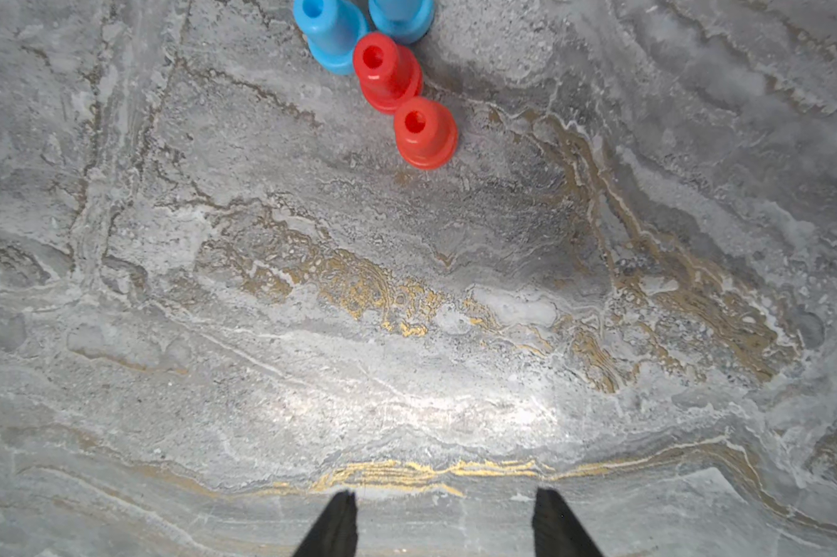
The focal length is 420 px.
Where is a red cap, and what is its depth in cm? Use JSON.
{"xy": [386, 62], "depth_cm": 15.4}
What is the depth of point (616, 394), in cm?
19.4
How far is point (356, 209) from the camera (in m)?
0.196
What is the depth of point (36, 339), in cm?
22.2
